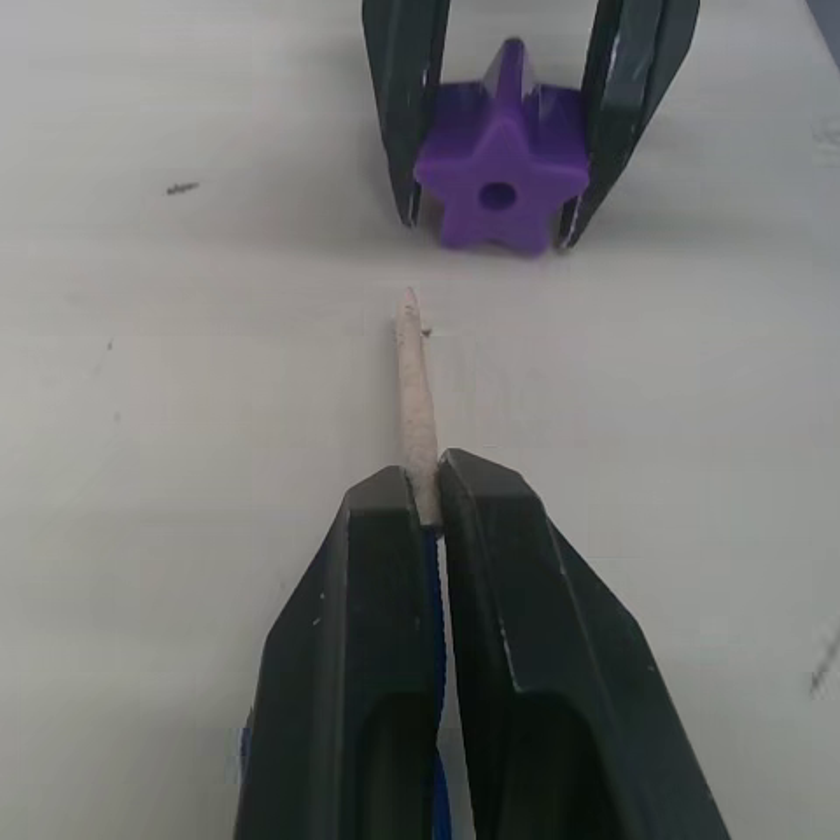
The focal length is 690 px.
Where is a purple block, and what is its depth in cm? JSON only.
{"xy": [503, 174], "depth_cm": 12.1}
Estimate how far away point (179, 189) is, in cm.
14.5
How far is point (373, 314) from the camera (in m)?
0.128
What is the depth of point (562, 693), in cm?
5.8
